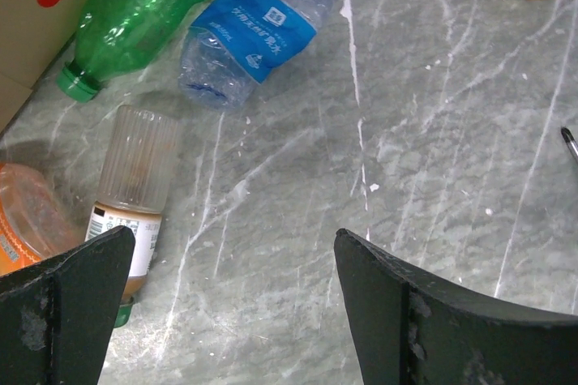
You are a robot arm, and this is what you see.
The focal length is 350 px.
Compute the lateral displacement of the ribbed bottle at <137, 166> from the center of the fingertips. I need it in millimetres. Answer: Left 78mm.
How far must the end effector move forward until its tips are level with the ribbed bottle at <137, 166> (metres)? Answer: Approx. 0.102m.
